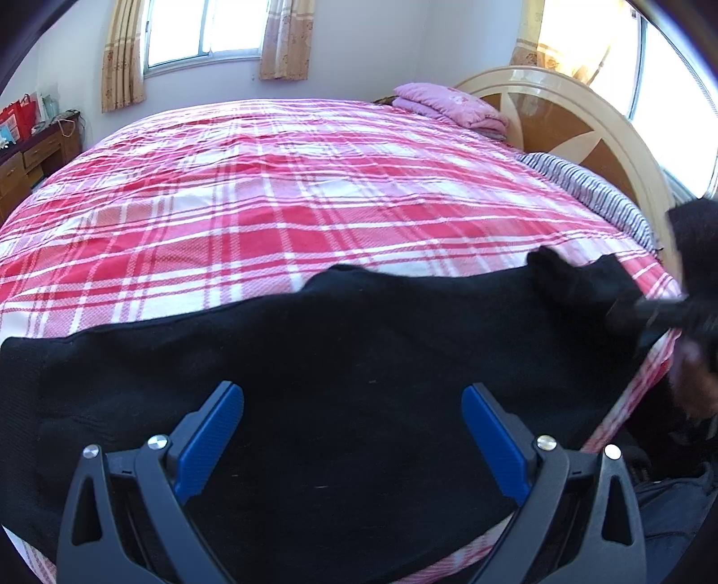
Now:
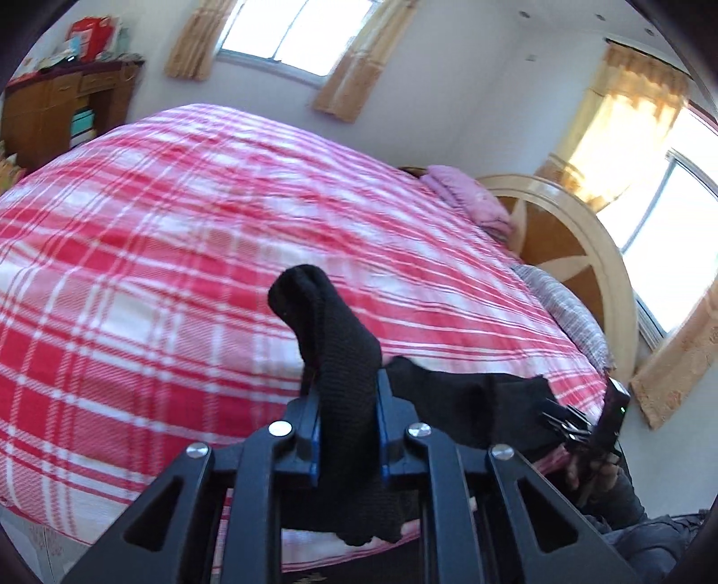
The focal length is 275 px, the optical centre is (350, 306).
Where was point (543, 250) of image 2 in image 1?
[546, 137]
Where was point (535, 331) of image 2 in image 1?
[566, 214]
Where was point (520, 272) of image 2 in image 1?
[528, 162]
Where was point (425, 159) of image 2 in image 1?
[394, 88]
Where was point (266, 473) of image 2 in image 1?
on the gripper
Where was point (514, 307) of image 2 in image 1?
[533, 193]
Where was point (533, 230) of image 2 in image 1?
[528, 120]
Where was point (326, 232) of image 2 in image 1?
[246, 161]
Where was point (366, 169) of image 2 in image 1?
[322, 107]
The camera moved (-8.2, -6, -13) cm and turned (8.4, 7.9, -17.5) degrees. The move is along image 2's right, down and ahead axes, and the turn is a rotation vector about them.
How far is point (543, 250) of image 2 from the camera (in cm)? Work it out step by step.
In image 1: (546, 137)
Lens distortion: too large to triangulate
Estimated depth ~ 128.0 cm
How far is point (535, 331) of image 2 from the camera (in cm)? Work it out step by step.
In image 1: (566, 214)
Lens distortion: too large to triangulate
Estimated depth ~ 62.9 cm
